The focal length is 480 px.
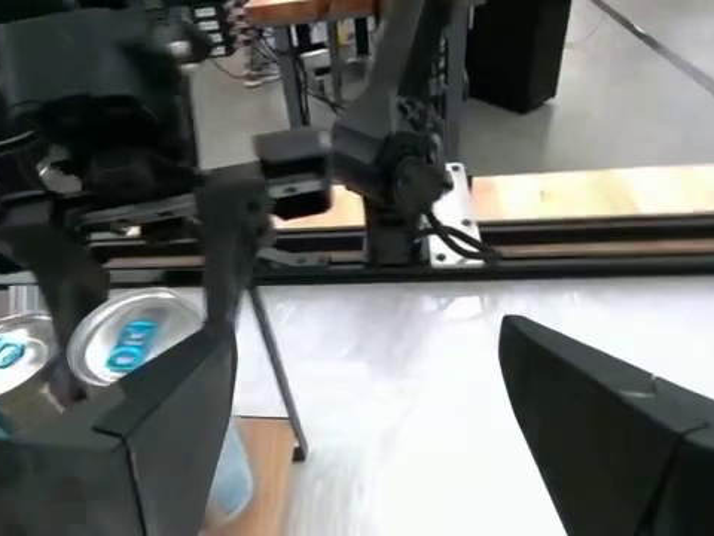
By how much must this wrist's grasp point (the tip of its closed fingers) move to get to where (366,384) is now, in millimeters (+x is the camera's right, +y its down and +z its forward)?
(5, 79, 294)

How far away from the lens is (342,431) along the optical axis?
37.4 centimetres

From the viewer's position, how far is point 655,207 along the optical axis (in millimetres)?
532

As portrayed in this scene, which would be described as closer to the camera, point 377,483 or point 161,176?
point 161,176

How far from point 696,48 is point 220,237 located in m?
3.484

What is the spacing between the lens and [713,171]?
57.1 centimetres

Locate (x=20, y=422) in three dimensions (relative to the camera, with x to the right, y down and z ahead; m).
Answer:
(-0.154, 0.071, 0.208)

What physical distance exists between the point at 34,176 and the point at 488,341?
35.7 cm

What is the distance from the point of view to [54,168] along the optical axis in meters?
0.195

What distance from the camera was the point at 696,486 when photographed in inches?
2.48

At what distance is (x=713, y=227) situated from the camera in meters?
0.482

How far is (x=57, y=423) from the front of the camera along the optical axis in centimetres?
5.9

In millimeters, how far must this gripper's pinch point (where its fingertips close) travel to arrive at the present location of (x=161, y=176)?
143

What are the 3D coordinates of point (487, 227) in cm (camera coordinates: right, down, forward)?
(13.6, -4.3, 51.9)

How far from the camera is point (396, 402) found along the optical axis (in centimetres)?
38.9

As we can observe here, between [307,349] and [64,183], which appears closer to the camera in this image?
[64,183]

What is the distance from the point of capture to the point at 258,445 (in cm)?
31.7

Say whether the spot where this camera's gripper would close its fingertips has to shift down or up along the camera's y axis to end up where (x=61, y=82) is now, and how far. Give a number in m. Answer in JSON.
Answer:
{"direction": "up", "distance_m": 0.083}

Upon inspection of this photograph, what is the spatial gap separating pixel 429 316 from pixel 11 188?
346 millimetres

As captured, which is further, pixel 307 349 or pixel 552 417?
pixel 307 349

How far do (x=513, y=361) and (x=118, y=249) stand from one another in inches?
22.26

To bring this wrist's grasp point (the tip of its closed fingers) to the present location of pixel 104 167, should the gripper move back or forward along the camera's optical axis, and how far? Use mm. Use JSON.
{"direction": "forward", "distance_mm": 83}

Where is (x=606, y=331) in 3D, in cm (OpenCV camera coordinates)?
(21.0, 5.4, 42.2)

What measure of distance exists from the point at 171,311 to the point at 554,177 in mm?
529

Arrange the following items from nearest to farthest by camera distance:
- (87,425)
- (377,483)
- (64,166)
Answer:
(87,425) < (64,166) < (377,483)

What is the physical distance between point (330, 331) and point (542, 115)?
2355 millimetres

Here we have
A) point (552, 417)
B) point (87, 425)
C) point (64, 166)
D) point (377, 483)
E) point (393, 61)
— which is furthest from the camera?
point (393, 61)
